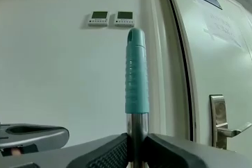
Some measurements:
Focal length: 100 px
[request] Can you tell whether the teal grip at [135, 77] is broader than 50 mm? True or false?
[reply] false
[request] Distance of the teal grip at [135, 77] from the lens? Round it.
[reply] It's roughly 11 cm from the lens.
